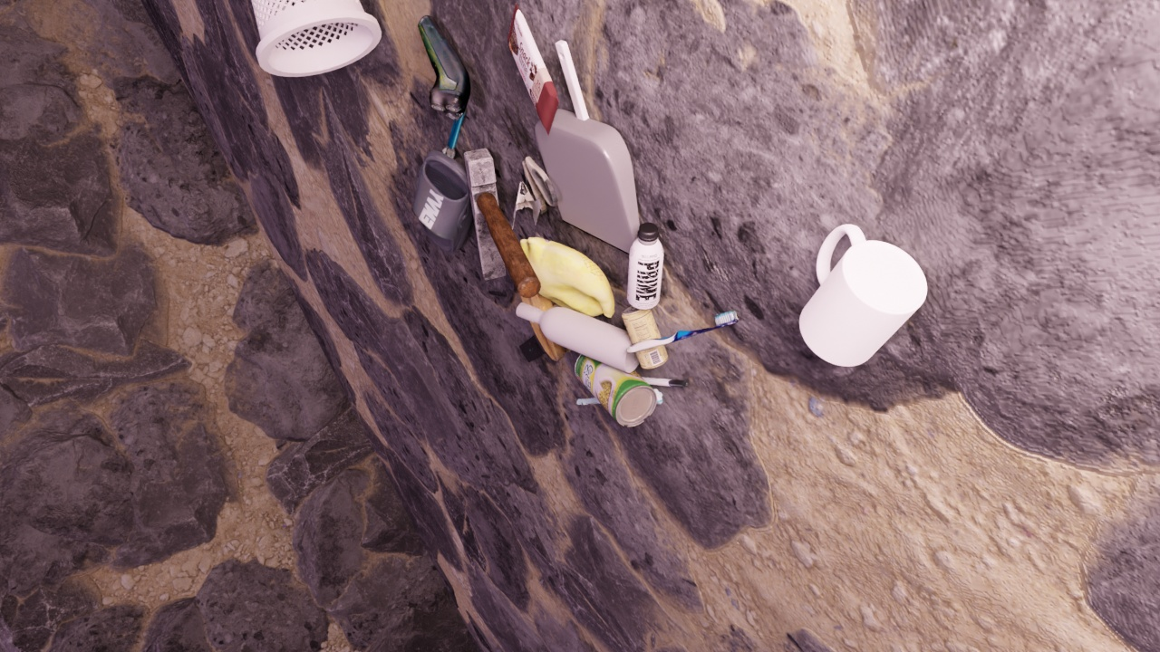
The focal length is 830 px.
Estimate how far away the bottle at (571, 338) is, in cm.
115.9
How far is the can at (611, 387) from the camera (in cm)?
115.9
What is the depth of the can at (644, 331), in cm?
107.9
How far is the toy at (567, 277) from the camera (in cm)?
115.4
